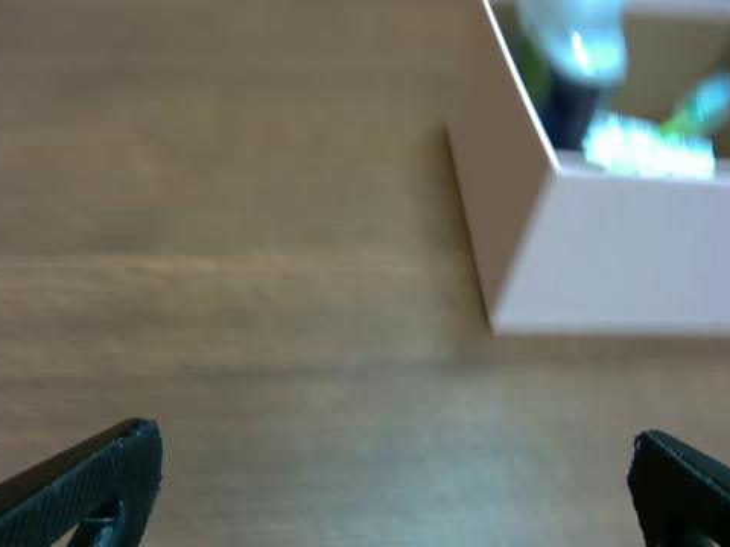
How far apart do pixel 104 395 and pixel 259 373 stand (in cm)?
6.5

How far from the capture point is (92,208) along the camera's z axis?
0.957 feet

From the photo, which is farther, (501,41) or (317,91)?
(317,91)

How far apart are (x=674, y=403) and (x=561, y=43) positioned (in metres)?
0.18

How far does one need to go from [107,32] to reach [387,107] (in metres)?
0.26

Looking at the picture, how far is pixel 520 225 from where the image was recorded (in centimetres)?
20.2

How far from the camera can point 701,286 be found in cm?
21.7

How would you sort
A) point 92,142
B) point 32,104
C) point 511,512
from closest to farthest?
point 511,512 → point 92,142 → point 32,104

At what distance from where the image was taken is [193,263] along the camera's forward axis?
0.27 metres

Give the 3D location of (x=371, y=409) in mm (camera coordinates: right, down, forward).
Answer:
(3, 60, 217)

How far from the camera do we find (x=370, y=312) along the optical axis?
252mm

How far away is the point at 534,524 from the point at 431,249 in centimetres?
14.9

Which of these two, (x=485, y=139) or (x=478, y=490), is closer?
(x=478, y=490)

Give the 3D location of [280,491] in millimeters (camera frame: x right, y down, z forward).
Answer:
(-33, 85, 193)

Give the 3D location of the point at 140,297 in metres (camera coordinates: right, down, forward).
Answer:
(-0.111, 0.012, 0.252)

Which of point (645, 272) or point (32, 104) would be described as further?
point (32, 104)

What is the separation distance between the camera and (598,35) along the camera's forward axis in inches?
9.07

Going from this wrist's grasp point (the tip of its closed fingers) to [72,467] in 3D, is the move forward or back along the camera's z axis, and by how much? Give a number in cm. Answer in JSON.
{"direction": "back", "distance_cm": 2.2}

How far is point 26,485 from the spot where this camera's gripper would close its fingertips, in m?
0.06

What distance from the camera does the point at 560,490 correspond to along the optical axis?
0.20 meters

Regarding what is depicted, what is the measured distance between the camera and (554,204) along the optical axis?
17.9 cm

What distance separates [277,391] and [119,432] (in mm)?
137

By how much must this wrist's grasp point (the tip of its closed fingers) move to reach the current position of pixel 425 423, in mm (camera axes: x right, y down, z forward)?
(22, 31, 118)

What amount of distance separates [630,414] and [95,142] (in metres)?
0.35

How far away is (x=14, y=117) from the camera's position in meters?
0.35

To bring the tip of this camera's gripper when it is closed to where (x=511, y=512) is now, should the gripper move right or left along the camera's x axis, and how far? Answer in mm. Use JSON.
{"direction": "right", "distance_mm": 53}

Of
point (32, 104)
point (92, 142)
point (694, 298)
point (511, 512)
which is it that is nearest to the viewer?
point (511, 512)
